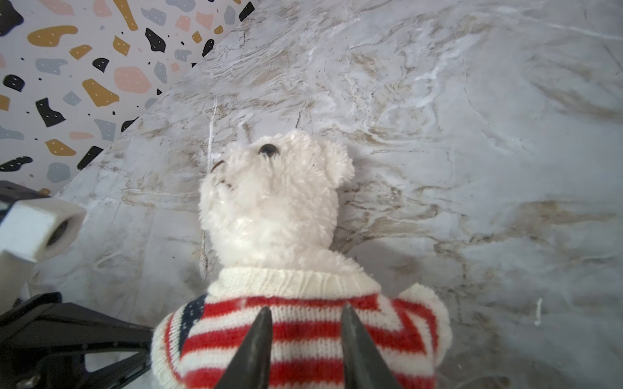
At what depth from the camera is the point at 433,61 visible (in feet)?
0.949

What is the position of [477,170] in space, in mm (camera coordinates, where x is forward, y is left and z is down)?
(206, -161, -18)

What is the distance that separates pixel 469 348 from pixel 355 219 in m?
0.118

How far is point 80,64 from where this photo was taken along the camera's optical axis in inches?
15.82

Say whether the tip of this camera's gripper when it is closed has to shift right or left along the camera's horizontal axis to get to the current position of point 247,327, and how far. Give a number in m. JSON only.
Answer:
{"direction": "left", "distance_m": 0.025}

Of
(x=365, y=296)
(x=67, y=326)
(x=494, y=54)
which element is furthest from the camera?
(x=494, y=54)

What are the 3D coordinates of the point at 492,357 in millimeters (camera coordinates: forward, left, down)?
(145, -124, 103)

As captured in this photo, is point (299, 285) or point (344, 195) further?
point (344, 195)

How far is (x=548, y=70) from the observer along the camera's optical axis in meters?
0.236

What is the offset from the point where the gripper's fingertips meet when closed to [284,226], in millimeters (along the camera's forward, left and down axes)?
(46, 13, -30)

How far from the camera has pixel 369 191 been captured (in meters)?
0.226

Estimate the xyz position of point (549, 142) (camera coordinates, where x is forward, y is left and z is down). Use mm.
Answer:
(200, -222, -42)

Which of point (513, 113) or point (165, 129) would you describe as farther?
point (165, 129)

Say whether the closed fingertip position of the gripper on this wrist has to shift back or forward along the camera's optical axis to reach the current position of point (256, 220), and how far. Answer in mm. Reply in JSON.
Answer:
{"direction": "forward", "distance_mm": 49}

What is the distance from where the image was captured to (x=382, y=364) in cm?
6.4

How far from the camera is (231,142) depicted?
0.324m

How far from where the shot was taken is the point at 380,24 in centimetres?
36.2

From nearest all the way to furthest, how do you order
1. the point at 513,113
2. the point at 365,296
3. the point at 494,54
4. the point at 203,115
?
the point at 365,296 < the point at 513,113 < the point at 494,54 < the point at 203,115

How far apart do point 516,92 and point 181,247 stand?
405mm

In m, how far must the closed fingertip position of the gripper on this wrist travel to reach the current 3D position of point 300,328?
0.005

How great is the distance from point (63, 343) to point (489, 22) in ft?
1.706

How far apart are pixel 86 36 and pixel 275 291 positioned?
1.863 feet

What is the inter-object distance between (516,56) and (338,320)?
0.346 m

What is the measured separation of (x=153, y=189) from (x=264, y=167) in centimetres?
25.0

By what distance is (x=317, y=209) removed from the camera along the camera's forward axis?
15.8 cm

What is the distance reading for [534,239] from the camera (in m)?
0.169

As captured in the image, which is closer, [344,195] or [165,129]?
[344,195]
